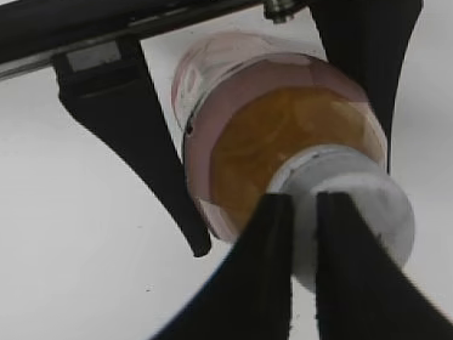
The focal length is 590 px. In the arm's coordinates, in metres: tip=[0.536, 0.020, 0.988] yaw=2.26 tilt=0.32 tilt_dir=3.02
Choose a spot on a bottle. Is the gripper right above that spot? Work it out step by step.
Bottle: at (275, 131)
Going straight down, the gripper lands at: (209, 85)
Gap right in the image ≈ -0.001 m
Gap up in the image ≈ 0.016 m (measured parallel to the ground, though from here the point appears below the landing spot)
Image right, in the arm's axes = (cos(yaw), sin(yaw)) = (cos(2.26), sin(2.26)) = (-0.636, 0.772)
Image up, in the arm's axes = (-sin(yaw), cos(yaw)) = (-0.772, -0.636)
Move = gap right × image right + gap up × image up = -0.001 × (-0.636, 0.772) + 0.016 × (-0.772, -0.636) = (-0.012, -0.011) m
Goal = tip + move = (0.536, 0.020) + (-0.012, -0.011) = (0.524, 0.009) m
Length of the move = √((-0.012)² + (-0.011)²) = 0.016 m
Lined up (within 0.02 m)? 0.016 < 0.02, so yes
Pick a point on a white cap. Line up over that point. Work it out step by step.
White cap: at (381, 205)
Going straight down, the gripper lands at: (209, 85)
Gap right in the image ≈ 0.013 m
Gap up in the image ≈ 0.009 m (measured parallel to the ground, though from here the point appears below the landing spot)
Image right, in the arm's axes = (cos(yaw), sin(yaw)) = (cos(2.26), sin(2.26)) = (-0.636, 0.772)
Image up, in the arm's axes = (-sin(yaw), cos(yaw)) = (-0.772, -0.636)
Move = gap right × image right + gap up × image up = 0.013 × (-0.636, 0.772) + 0.009 × (-0.772, -0.636) = (-0.015, 0.004) m
Goal = tip + move = (0.536, 0.020) + (-0.015, 0.004) = (0.521, 0.024) m
Length of the move = √((-0.015)² + 0.004²) = 0.016 m
Lined up already (within 0.02 m)? 0.016 < 0.02, so yes
